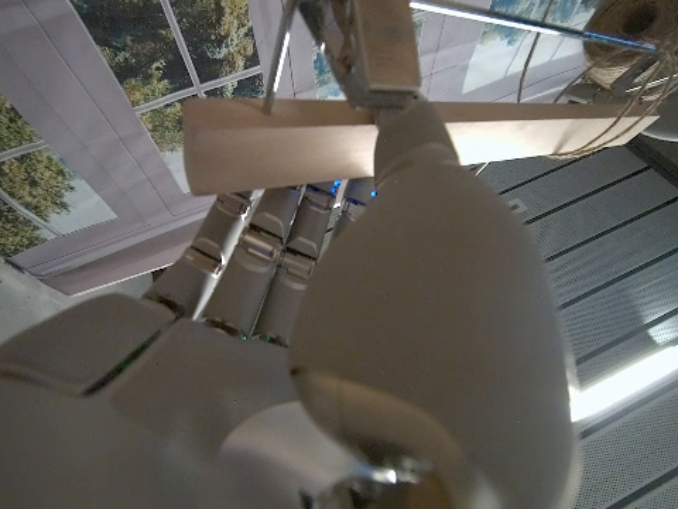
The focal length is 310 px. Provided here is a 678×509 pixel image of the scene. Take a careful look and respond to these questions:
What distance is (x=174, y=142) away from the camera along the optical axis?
598mm

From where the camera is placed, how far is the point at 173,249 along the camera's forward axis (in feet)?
2.646

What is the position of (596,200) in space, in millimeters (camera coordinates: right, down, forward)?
(1275, -247, 1705)

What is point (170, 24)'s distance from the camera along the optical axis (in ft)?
1.522

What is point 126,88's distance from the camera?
1.629 feet

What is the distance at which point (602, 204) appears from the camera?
5.557ft

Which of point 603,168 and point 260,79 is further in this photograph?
point 603,168

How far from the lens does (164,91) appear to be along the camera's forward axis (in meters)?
0.526

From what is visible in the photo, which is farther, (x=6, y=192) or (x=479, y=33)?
(x=479, y=33)

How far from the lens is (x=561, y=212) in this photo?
65.96 inches

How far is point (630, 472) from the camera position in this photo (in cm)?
120.0

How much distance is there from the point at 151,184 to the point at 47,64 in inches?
9.69

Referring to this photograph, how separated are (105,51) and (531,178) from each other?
1895mm

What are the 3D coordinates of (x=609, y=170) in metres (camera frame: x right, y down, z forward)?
(1.390, -0.398, 1.782)

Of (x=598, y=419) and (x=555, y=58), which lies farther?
(x=598, y=419)

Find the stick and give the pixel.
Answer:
(319, 139)

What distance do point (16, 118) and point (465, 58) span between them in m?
0.875

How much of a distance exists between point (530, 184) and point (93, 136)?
6.197ft
